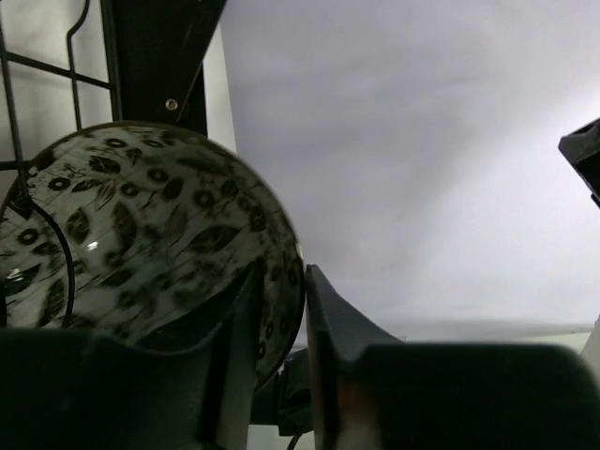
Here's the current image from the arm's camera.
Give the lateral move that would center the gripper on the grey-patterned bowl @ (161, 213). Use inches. left: 2.2
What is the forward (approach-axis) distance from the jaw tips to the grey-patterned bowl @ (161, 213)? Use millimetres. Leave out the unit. 28
